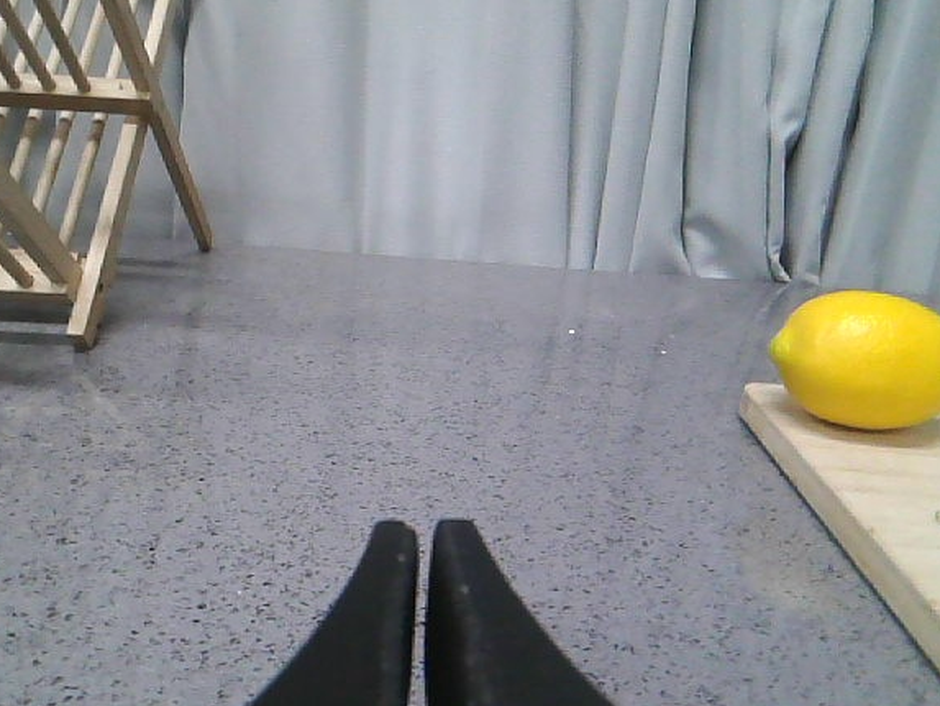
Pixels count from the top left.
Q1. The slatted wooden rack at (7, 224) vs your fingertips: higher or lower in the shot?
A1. higher

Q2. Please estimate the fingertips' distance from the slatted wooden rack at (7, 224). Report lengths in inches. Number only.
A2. 14.7

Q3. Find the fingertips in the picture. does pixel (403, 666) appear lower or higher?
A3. lower

